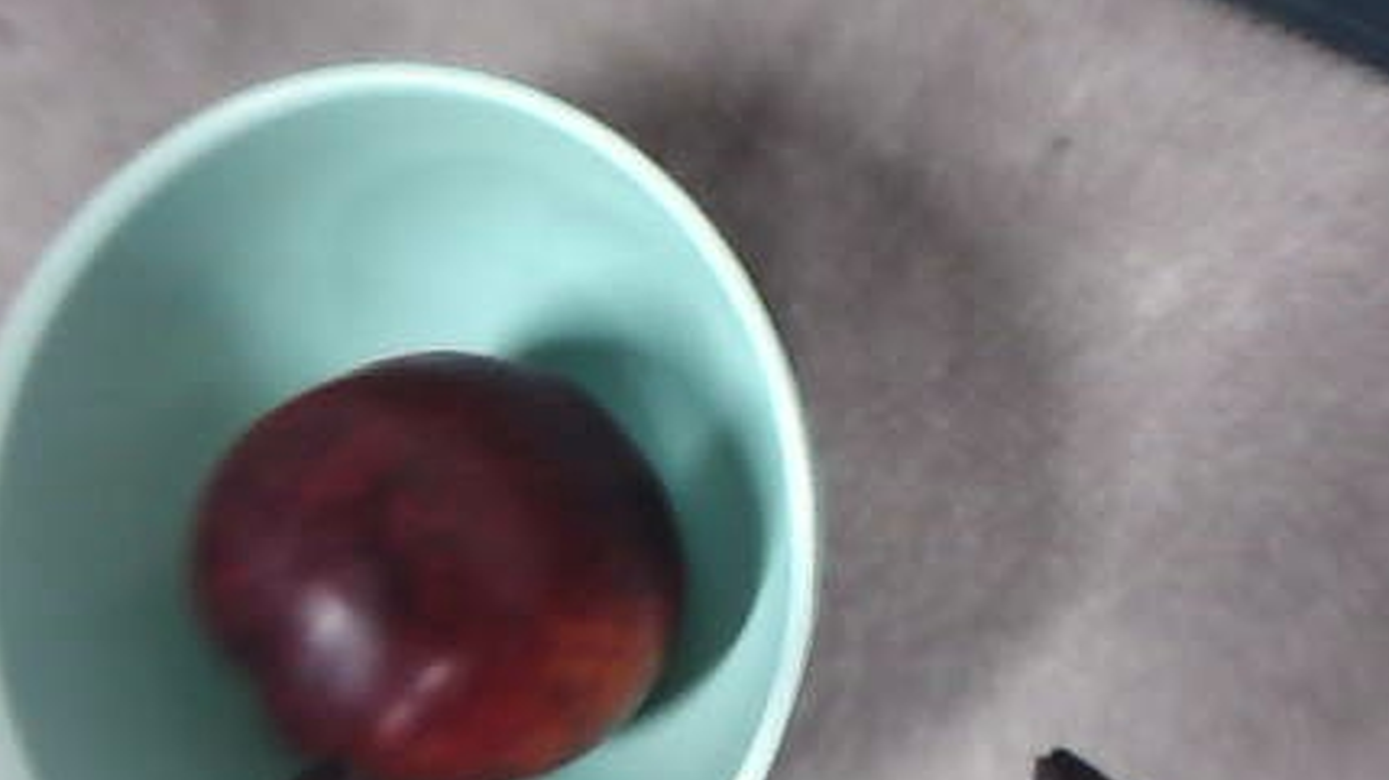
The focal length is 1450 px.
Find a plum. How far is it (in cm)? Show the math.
Pixel: (441, 568)
Endpoints: (311, 389), (577, 752)
Size in the image = √((577 − 311)² + (752 − 389)²) = 450 px
True size ≈ 5.9 cm
Distance from the camera = focal length × true size ÷ size in the image = 1450 × 5.9 ÷ 450 = 19.0 cm
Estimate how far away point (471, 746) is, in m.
0.182
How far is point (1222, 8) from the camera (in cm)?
20.6
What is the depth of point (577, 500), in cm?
18.9
